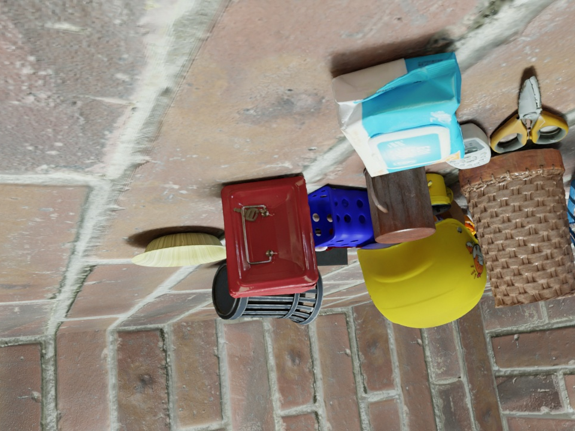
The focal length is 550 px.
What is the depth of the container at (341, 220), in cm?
88.1
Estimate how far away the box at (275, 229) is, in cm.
80.2
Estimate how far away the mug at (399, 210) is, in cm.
76.9
